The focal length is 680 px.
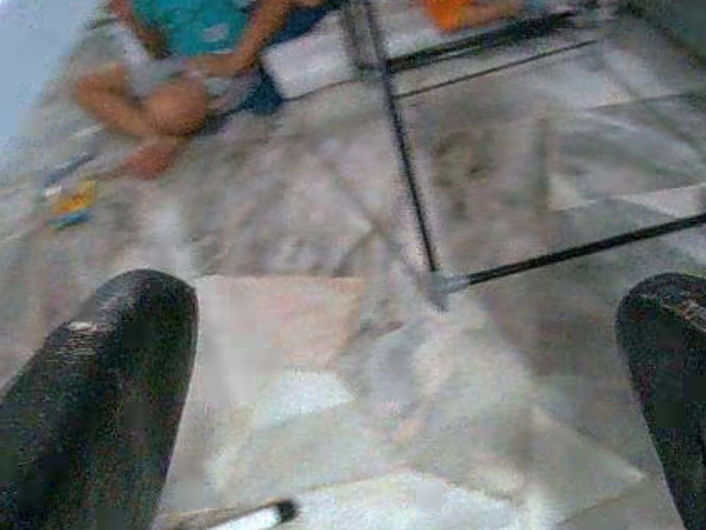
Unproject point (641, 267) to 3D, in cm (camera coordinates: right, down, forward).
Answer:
(42.8, 0.4, 98.2)

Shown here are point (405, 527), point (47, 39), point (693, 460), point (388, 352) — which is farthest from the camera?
point (388, 352)

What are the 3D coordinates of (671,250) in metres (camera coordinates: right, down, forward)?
(0.478, -0.021, 0.991)

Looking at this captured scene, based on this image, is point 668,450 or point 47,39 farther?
point 47,39

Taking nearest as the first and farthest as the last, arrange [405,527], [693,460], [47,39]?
[693,460] → [47,39] → [405,527]

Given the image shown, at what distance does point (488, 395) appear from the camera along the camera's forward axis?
0.896 m

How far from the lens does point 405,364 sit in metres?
0.966

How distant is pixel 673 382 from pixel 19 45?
0.351 m

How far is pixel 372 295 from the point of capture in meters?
1.078

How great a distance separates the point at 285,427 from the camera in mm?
938

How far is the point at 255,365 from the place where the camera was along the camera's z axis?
1031 mm

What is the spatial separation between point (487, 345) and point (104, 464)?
916 mm

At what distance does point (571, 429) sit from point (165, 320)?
0.830 m

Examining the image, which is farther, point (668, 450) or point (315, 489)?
point (315, 489)

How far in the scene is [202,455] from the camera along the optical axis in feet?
3.075

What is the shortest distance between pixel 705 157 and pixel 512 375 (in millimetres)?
552

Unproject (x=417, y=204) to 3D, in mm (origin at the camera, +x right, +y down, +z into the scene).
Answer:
(91, -87, 957)

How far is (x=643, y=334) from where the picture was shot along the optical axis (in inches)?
3.61

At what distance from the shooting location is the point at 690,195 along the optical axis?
1.066m

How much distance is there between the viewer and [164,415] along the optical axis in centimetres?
8.8

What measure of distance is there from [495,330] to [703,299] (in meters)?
0.902

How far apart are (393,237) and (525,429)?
1.422 feet

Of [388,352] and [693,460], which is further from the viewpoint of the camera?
[388,352]
